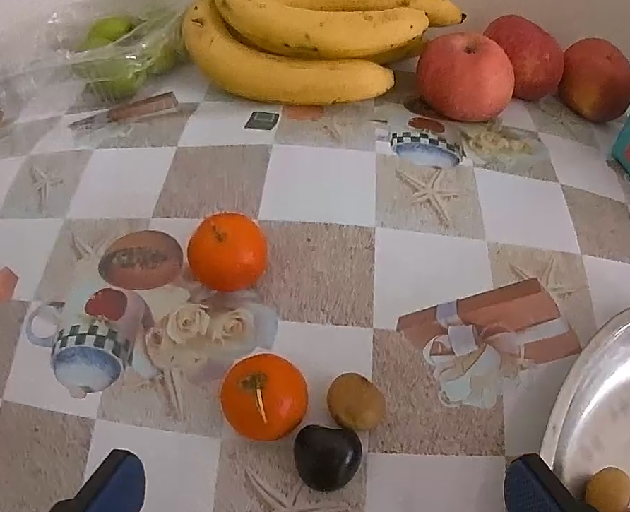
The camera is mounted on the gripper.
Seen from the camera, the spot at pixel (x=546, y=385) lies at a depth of nineteen centimetres.
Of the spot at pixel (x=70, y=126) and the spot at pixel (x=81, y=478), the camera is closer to the spot at pixel (x=81, y=478).
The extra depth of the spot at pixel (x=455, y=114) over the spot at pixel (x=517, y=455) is twelve centimetres.
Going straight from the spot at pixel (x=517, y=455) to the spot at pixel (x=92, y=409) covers twenty-one centimetres.
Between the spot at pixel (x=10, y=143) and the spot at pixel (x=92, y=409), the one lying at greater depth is the spot at pixel (x=10, y=143).
